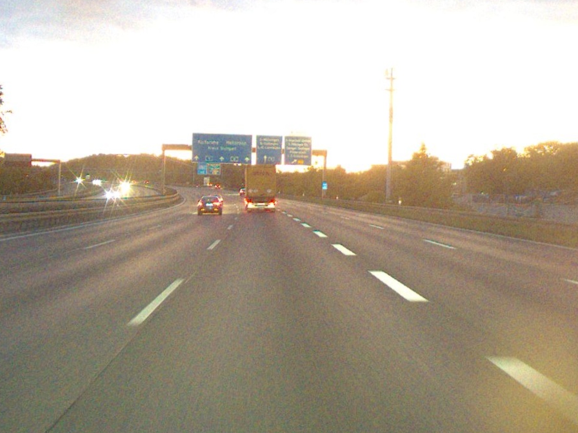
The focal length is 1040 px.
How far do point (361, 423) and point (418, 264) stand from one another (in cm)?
1606

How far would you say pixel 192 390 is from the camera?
8134 millimetres

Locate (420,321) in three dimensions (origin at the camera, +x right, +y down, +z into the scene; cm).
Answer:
(158, 121, 1252)

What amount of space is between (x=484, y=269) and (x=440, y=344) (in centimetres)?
1098

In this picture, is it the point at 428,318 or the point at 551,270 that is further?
the point at 551,270

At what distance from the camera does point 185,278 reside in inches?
740

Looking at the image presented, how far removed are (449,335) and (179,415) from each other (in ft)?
15.8

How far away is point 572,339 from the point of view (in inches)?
437

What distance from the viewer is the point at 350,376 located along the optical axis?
28.6 feet

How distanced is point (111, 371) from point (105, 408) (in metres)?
1.60

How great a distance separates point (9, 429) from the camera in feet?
22.2

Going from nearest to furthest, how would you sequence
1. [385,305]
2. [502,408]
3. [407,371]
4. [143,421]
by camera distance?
[143,421] → [502,408] → [407,371] → [385,305]

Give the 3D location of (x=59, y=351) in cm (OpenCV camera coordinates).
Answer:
(-221, 124, 1006)

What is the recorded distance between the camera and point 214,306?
14211 millimetres

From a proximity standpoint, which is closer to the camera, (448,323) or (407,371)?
(407,371)

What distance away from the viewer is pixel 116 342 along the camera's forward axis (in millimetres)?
10789

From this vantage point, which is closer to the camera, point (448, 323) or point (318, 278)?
point (448, 323)

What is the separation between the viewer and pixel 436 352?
10.1 meters

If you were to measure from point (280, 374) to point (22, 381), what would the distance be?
2.14 m

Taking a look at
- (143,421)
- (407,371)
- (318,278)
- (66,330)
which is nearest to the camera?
(143,421)

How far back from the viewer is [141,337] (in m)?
11.1

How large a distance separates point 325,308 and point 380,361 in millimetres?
4443

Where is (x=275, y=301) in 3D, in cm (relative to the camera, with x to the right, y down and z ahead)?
(-20, 116, 1484)
